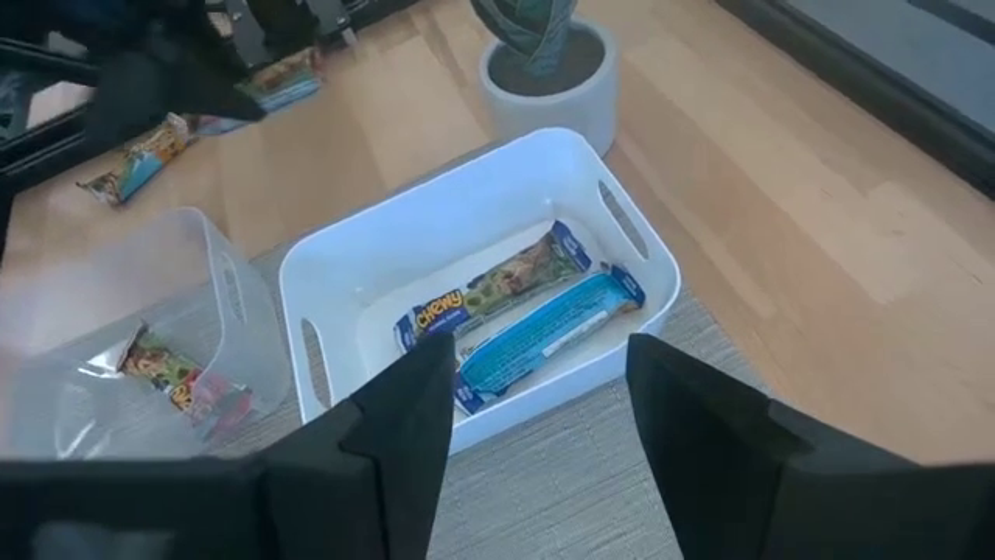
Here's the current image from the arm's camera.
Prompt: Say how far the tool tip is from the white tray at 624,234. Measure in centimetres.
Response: around 19.2 cm

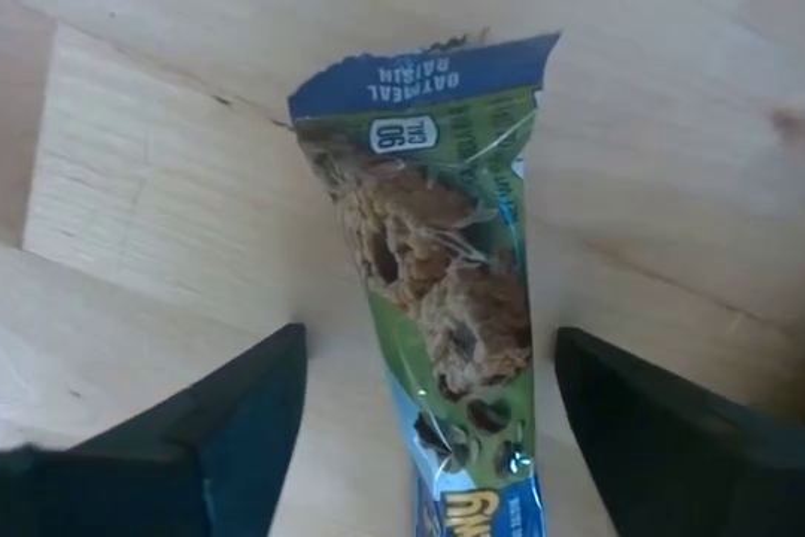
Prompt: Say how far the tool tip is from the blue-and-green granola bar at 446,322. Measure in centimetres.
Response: around 2.9 cm

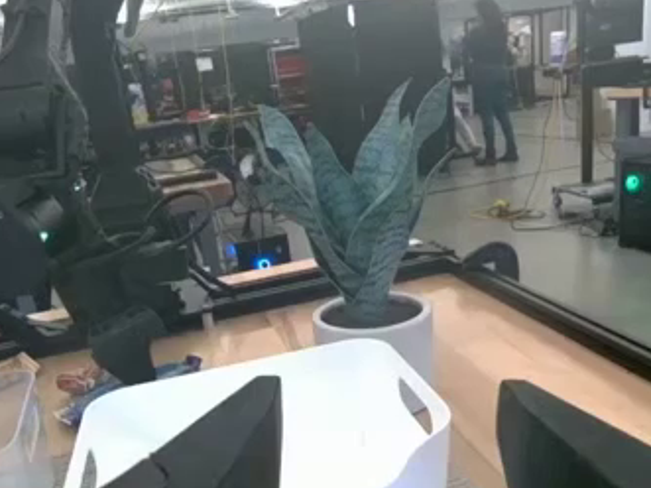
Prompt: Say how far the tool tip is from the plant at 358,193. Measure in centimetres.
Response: around 39.2 cm

